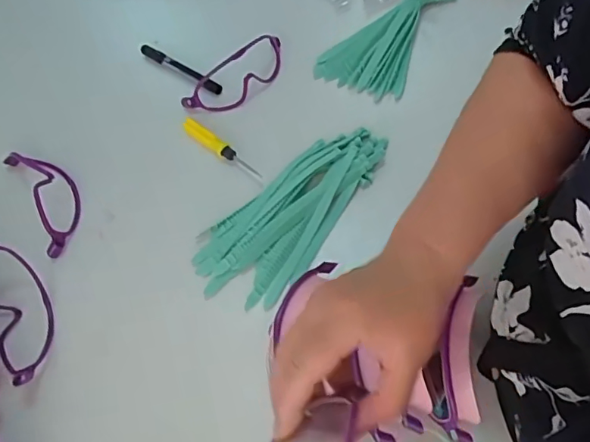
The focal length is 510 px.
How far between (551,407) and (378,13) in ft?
1.86

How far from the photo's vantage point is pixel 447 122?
2.514ft

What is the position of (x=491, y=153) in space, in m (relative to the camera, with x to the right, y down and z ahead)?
(0.142, -0.048, 0.363)

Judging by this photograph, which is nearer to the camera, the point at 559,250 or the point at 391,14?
the point at 559,250

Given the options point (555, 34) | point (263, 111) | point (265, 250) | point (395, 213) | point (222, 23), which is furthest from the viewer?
point (222, 23)

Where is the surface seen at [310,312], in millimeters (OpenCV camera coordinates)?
(10, 56, 307)

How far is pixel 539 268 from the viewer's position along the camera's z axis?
0.38 metres

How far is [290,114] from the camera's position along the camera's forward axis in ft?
2.35

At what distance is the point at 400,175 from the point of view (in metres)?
0.78

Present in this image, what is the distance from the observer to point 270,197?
573 millimetres

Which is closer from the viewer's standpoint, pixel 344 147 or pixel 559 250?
pixel 559 250

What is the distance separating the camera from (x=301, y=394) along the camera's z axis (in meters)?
0.29

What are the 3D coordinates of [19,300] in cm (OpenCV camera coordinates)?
(-29.5, 8.6, 56.4)

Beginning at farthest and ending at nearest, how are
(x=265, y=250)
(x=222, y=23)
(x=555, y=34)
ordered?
(x=222, y=23) → (x=265, y=250) → (x=555, y=34)

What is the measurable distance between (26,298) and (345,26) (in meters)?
0.52

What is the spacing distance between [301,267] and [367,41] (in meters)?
0.33

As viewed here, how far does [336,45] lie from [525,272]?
422 mm

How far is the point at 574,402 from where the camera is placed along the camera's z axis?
1.086ft

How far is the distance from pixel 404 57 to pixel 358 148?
159mm

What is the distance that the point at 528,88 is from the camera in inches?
14.10

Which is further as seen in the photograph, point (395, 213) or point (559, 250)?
point (395, 213)

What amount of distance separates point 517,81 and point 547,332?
181 millimetres

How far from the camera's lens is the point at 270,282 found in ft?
1.78
